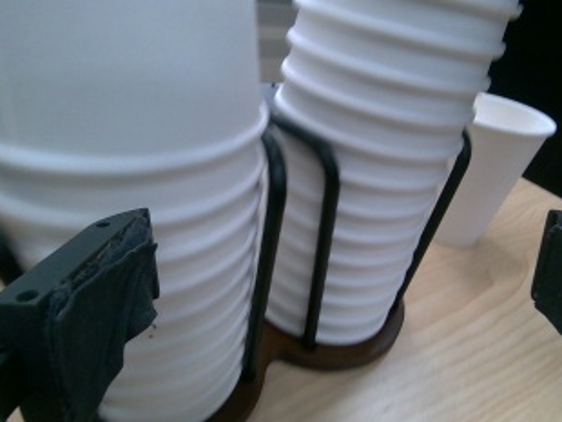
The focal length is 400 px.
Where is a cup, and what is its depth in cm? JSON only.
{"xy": [490, 174], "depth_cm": 28.5}
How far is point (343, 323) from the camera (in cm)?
20.6
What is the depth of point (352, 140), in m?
0.15
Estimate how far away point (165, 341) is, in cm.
13.0
